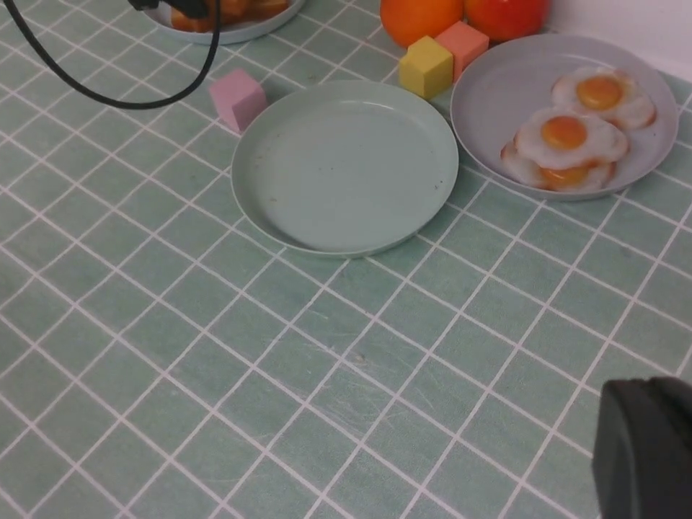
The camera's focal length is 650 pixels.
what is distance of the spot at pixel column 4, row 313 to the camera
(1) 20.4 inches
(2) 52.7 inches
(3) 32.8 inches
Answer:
1
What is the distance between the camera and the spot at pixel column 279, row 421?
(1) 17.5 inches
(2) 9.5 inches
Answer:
1
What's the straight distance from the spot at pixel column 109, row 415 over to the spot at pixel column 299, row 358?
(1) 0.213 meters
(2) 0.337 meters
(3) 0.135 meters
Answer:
3
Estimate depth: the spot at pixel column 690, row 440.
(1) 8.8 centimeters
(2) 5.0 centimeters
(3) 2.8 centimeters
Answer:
1
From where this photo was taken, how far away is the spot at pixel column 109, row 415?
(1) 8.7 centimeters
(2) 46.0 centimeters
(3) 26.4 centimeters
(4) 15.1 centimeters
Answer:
2
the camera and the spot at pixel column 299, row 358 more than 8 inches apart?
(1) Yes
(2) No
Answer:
1
